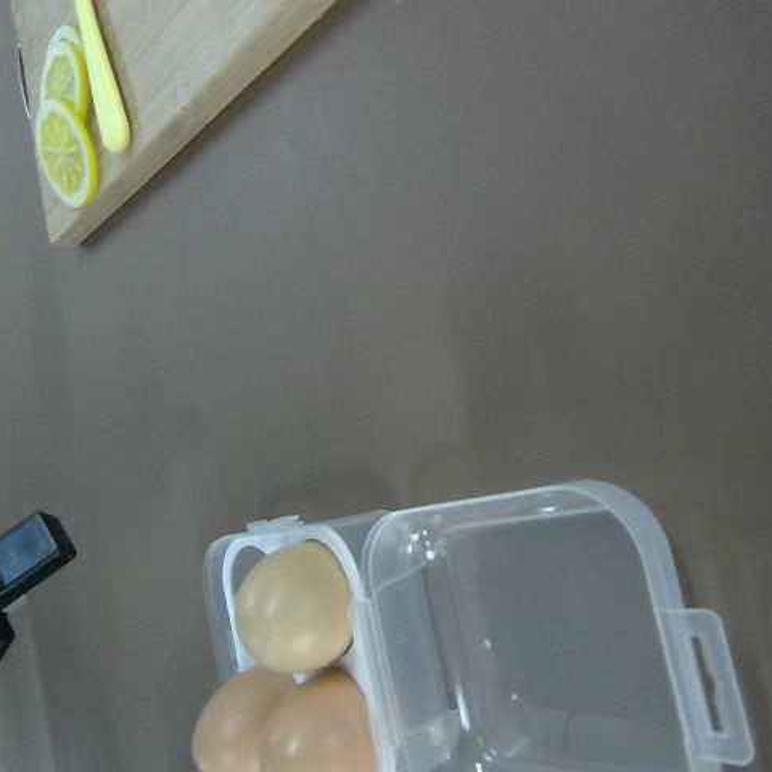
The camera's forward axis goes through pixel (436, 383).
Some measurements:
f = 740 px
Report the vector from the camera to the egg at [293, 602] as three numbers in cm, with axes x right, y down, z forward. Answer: -4.7, 7.2, 24.5
